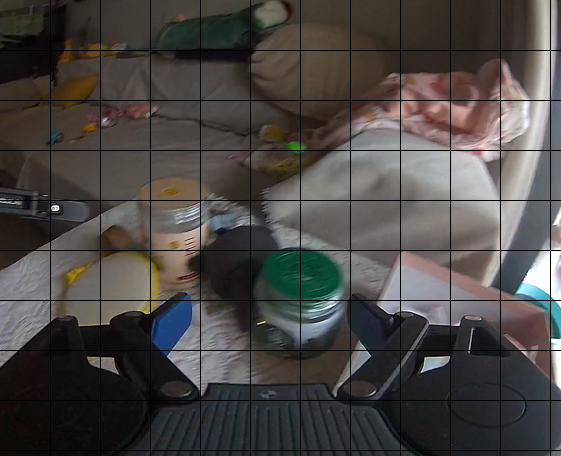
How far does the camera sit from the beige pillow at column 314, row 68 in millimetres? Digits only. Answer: 864
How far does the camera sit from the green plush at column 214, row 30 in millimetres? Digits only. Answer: 919
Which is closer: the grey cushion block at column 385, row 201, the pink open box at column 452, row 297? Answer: pink open box
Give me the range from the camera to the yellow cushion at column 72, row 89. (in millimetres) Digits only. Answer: 1341
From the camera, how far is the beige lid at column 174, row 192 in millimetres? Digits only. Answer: 297
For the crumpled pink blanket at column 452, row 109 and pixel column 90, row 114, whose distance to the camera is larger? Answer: pixel column 90, row 114
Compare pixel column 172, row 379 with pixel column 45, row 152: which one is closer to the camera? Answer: pixel column 172, row 379
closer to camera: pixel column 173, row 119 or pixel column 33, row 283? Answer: pixel column 33, row 283
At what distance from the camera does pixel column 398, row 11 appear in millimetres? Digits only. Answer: 881
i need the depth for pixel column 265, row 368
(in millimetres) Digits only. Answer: 254
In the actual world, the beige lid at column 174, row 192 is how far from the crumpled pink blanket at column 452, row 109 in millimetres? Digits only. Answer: 482
